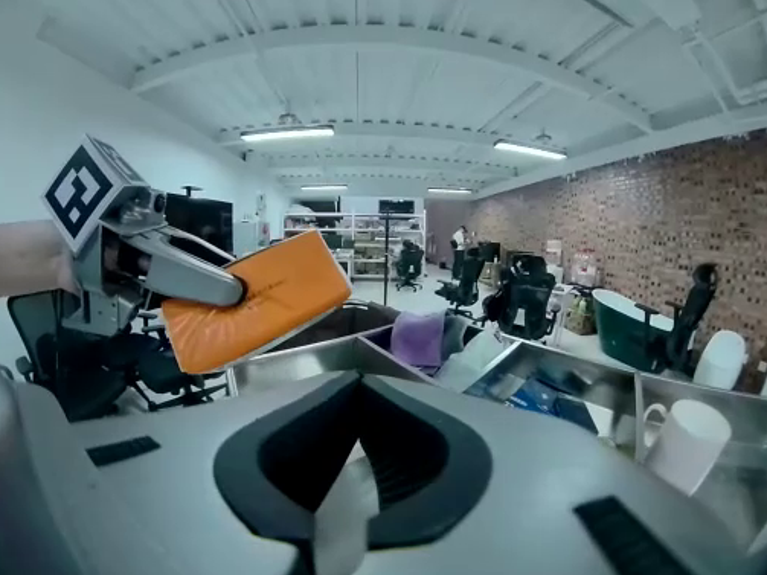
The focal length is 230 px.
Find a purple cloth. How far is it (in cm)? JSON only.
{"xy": [417, 336], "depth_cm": 40.1}
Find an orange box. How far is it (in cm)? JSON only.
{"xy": [295, 281], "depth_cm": 18.8}
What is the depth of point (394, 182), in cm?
459.4
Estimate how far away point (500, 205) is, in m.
4.83
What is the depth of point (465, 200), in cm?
493.0
